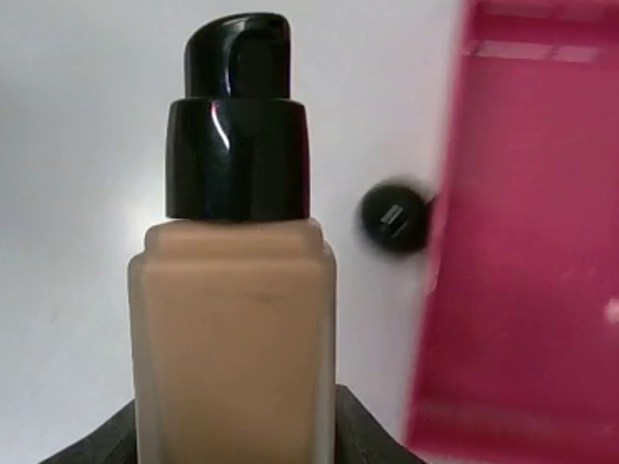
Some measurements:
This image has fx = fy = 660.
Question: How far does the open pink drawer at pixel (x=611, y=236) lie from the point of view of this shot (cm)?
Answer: 25.8cm from the camera.

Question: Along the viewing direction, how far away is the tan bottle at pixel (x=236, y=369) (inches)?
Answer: About 4.0in from the camera.

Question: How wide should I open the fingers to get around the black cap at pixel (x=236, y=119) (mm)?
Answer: I'd estimate 23mm.

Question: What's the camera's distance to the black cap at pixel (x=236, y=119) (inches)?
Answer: It's 4.1in away.

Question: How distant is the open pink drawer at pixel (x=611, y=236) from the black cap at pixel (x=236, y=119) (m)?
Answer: Roughly 0.208m in a straight line.

